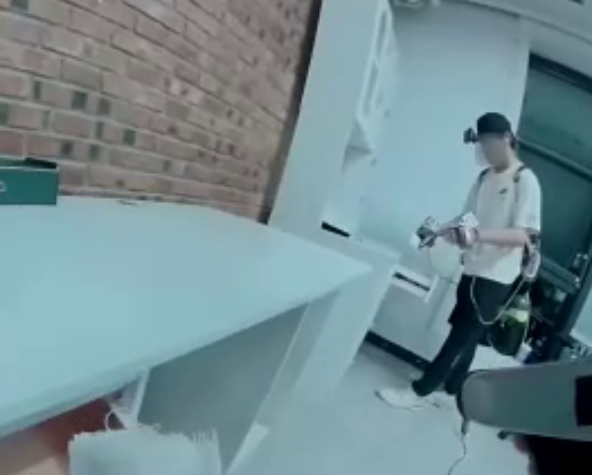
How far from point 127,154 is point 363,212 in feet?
7.576

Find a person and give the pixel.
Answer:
(489,260)

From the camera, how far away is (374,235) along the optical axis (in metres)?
2.965

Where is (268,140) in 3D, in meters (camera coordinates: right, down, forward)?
(-0.112, -0.463, 1.721)

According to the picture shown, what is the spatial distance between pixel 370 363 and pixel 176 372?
181.5 cm

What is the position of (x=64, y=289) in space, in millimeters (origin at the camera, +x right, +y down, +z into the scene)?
(-189, 38, 239)

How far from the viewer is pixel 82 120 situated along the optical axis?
2.391ft

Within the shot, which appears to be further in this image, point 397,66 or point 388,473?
point 397,66

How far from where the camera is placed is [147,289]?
30.7 centimetres

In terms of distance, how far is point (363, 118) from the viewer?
6.125 feet

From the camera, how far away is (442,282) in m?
2.829

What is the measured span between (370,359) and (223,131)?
6.320 feet

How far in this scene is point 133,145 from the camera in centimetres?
91.7

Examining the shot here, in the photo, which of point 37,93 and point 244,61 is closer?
point 37,93

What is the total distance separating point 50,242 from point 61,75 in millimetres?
531

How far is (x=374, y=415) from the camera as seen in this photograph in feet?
5.804

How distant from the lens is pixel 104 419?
0.305 metres

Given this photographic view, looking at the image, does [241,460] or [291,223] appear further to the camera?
[291,223]
